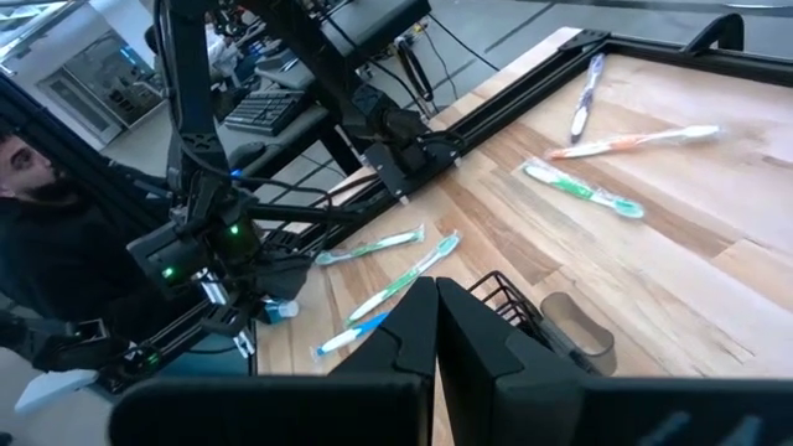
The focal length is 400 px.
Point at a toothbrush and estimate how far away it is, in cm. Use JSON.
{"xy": [450, 242], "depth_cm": 53.4}
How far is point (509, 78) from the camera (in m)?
0.754
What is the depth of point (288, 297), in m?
0.532
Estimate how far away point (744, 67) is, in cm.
47.8
